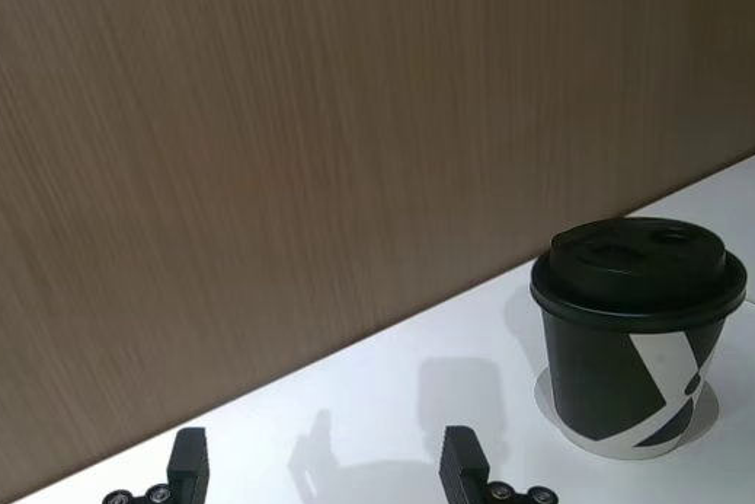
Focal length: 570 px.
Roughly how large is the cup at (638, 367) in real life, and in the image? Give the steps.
Real size ≈ 12.0 cm
Opposite edges: (638, 219), (638, 458)
Apparent size = 458 - 219 = 239 px
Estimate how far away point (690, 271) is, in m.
0.237
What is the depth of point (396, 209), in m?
0.422
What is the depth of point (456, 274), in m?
0.475
